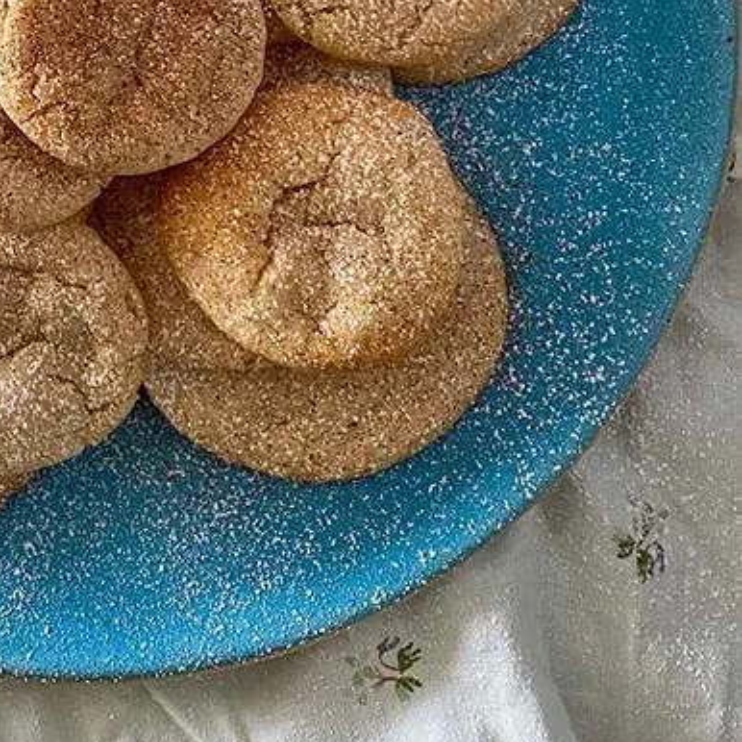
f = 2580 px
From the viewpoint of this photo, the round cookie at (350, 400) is 22 inches away.
